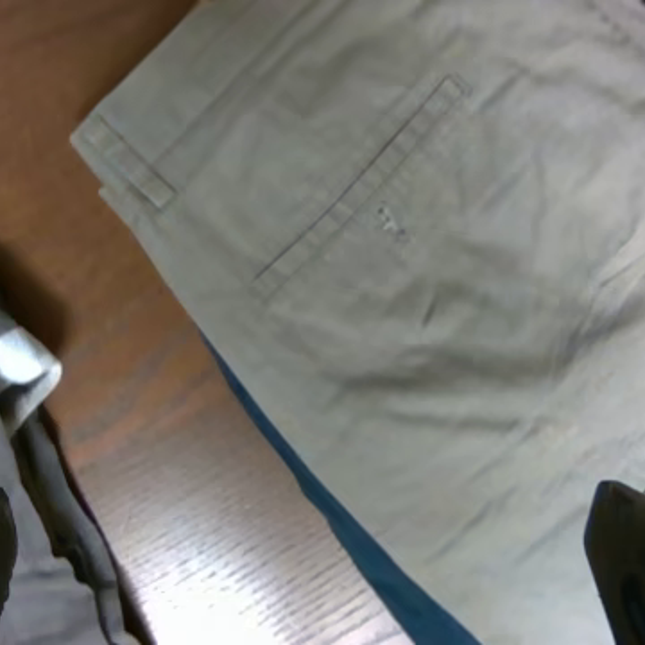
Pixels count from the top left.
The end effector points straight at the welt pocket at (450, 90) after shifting 71 mm right and 56 mm up.
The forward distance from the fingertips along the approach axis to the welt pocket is 221 mm.
